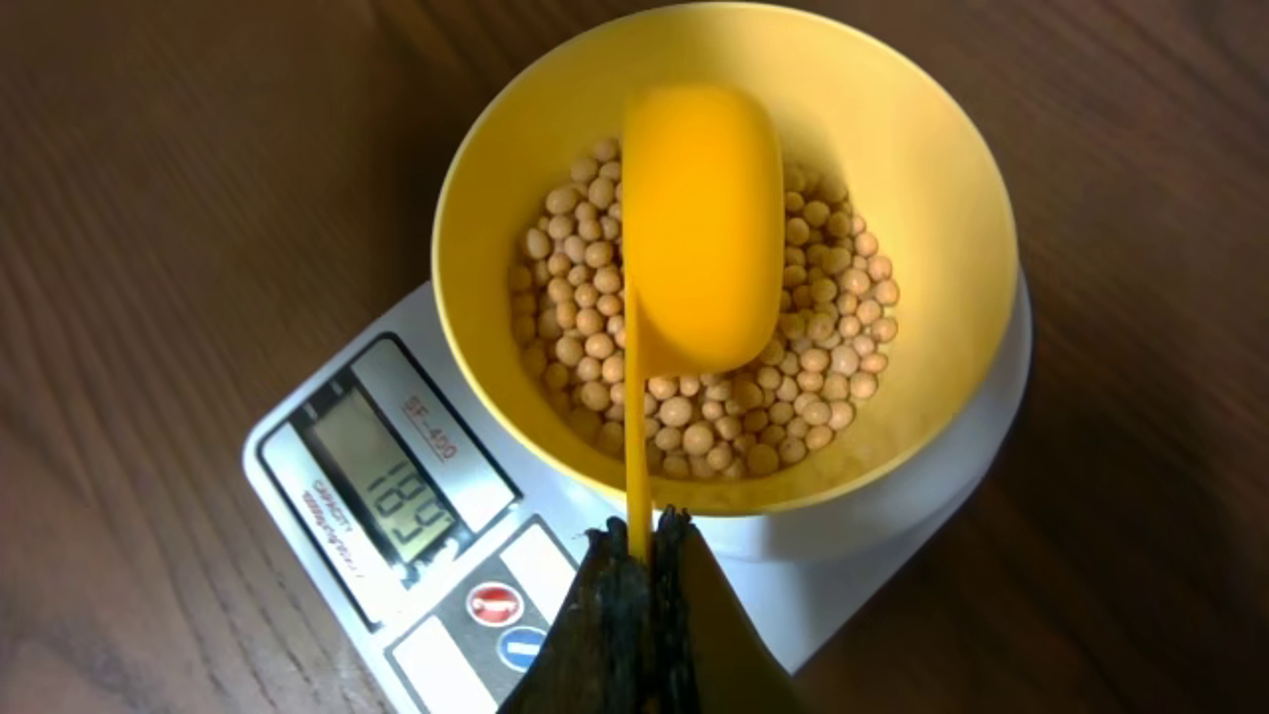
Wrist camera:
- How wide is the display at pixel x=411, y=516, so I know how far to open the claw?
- About 18 millimeters.
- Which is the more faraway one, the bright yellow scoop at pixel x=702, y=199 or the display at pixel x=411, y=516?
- It would be the display.
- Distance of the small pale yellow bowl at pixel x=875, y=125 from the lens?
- The small pale yellow bowl at pixel x=875, y=125 sits about 153 millimeters away.
